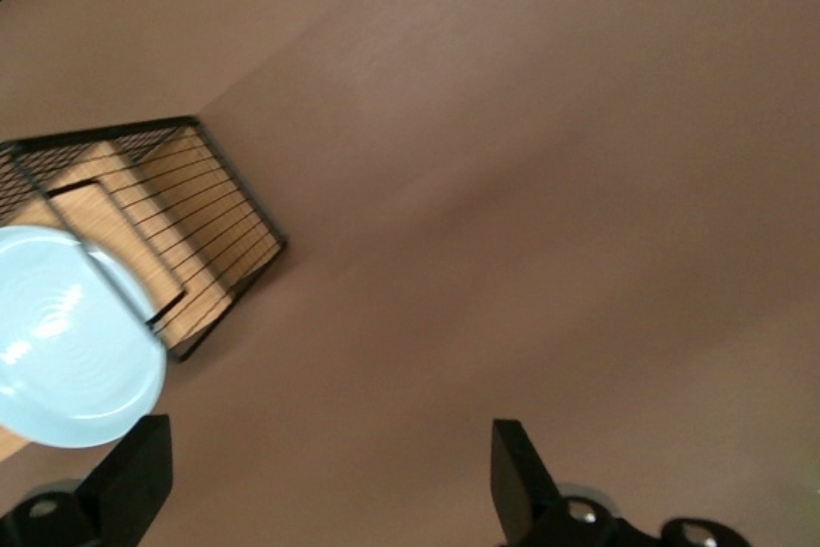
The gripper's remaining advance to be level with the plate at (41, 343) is 26.2 centimeters.
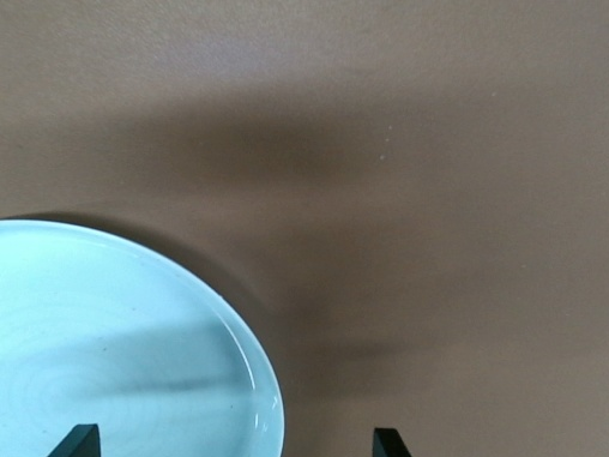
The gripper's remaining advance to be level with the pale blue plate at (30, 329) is 3.7 centimeters.
